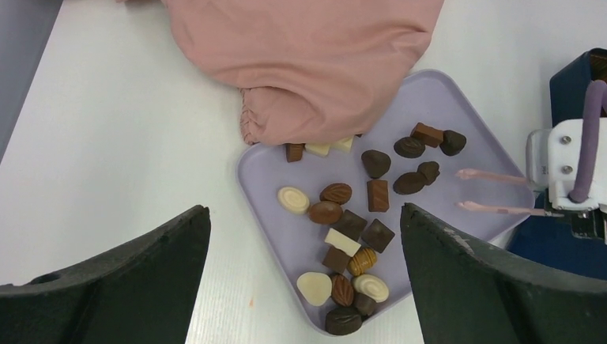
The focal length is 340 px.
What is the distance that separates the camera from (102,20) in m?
0.438

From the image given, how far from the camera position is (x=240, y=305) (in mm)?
342

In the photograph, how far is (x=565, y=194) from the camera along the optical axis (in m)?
0.206

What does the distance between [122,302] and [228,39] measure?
0.349 metres

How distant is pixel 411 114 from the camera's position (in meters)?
0.429

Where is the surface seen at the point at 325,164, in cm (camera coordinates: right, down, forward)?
(2.5, -0.8, 39.5)

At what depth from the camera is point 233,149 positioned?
15.56 inches

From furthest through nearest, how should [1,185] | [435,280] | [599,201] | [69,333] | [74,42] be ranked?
[74,42] > [1,185] > [599,201] > [435,280] > [69,333]

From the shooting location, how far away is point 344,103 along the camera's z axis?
1.175ft

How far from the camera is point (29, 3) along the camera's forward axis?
0.432 m

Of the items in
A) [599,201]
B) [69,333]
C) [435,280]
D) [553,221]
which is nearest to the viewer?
[69,333]

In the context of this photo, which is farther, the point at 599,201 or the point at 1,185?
the point at 1,185

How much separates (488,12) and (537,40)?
8.3 centimetres

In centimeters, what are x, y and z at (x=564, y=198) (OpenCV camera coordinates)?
(16.1, 1.6, 20.5)

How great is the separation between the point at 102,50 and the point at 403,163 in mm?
397

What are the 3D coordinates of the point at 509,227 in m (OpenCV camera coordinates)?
(0.238, 0.064, 0.388)

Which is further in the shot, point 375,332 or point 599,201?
point 375,332

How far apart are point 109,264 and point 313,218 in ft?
0.937

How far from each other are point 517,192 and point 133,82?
48.4cm

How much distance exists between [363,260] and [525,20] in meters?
0.451

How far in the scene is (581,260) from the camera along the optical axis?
0.386 metres

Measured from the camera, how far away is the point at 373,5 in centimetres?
42.6

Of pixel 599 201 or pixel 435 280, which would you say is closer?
pixel 435 280
